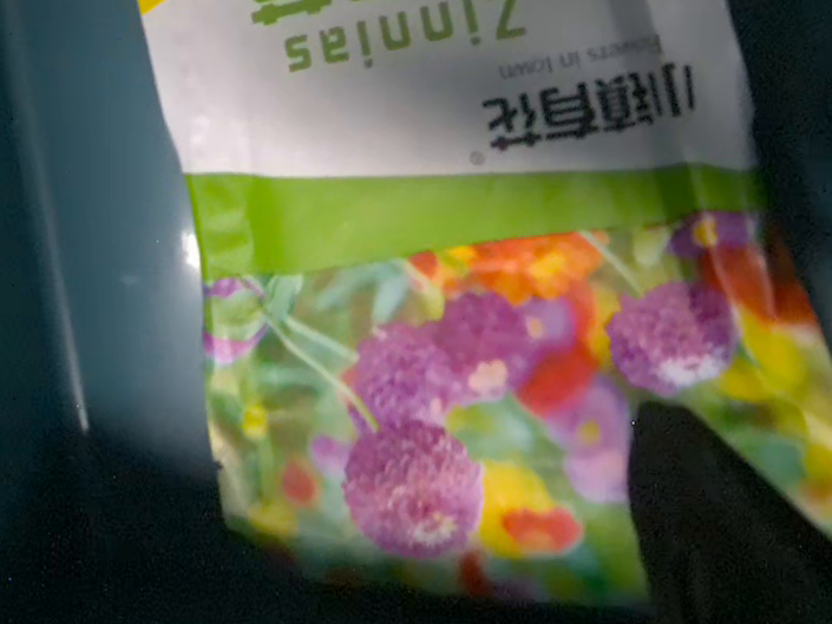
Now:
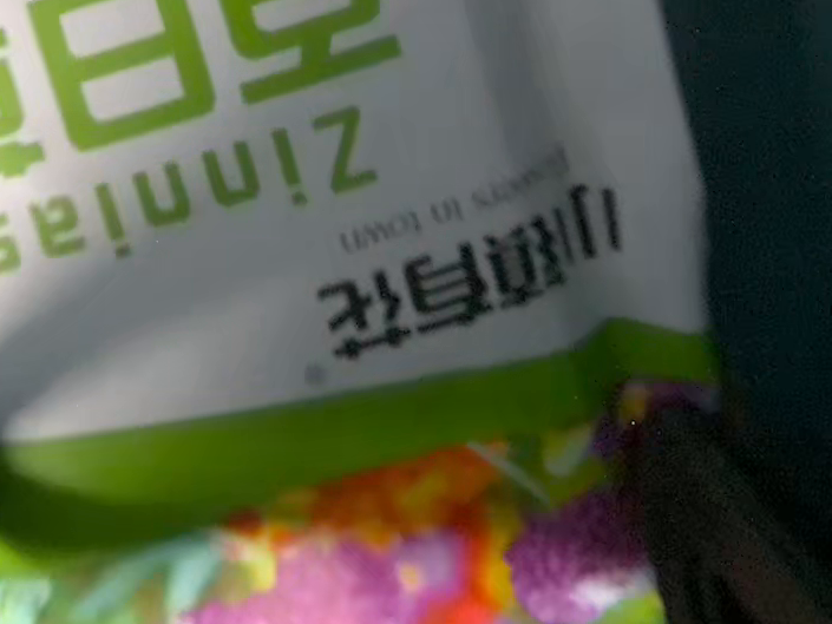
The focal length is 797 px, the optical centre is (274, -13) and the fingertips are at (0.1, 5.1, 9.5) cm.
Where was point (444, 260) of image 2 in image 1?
[567, 92]
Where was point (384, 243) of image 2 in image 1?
[527, 76]
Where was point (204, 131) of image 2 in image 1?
out of view
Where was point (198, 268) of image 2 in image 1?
[412, 78]
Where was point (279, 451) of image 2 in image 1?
[449, 208]
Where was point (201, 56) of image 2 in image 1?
out of view
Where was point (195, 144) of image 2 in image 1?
[416, 1]
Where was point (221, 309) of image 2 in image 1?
[422, 106]
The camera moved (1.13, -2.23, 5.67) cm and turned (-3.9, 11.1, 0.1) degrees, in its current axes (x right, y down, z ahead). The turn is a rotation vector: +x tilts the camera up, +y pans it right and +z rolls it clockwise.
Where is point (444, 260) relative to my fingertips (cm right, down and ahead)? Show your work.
In image 1: (567, 92)
Lens distortion: small
Without the rotation = (567, 92) rotated by (3.9, -11.1, -0.1) degrees = (400, 33)
Parallax in y = 33 - 260 = -227 px
Pixels from centre = 33 - (-13) = 46 px
Depth = (focal length · move down - pixels from centre · move ahead) / parallax = (797 · (-2.23) - 46 · 5.67) / (-227) = (-1777.31 - 260.82) / (-227) = -2038.13 / (-227) = 9.0 cm
Right of the camera ≈ 1.9 cm
Down from the camera ≈ 2.9 cm
Offset = (right, down, depth) - fingertips = (1.9, 2.9, 9.0) - (0.1, 5.1, 9.5) = (1.8, -2.2, -0.5) cm
Between the fingers? no
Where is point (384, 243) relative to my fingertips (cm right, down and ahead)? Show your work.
In image 1: (527, 76)
Lens distortion: small
Without the rotation = (527, 76) rotated by (3.9, -11.1, -0.1) degrees = (364, 18)
Parallax in y = 18 - 243 = -225 px
Pixels from centre = 18 - (-13) = 31 px
Depth = (focal length · move down - pixels from centre · move ahead) / parallax = (797 · (-2.23) - 31 · 5.67) / (-225) = (-1777.31 - 175.77) / (-225) = -1953.08 / (-225) = 8.7 cm
Right of the camera ≈ 1.2 cm
Down from the camera ≈ 2.6 cm
Offset = (right, down, depth) - fingertips = (1.2, 2.6, 8.7) - (0.1, 5.1, 9.5) = (1.1, -2.5, -0.8) cm
Between the fingers? no
